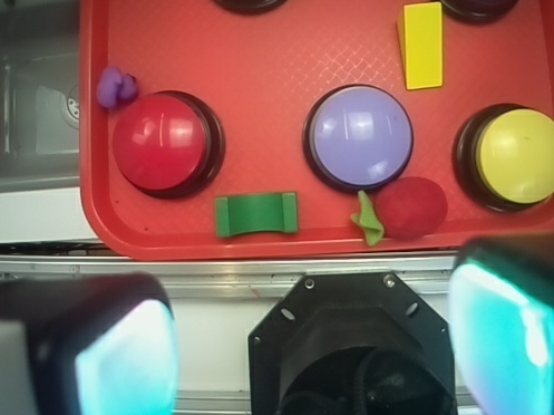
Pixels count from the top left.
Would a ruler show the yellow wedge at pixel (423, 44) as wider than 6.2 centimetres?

no

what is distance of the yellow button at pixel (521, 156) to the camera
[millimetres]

roughly 268 millimetres

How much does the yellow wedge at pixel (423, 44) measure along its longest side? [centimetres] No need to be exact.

roughly 7 centimetres

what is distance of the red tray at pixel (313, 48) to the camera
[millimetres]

roughly 308 millimetres

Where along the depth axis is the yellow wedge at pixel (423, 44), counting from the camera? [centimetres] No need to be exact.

roughly 29 centimetres

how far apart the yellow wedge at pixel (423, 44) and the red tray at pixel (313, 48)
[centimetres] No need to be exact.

roughly 9 centimetres

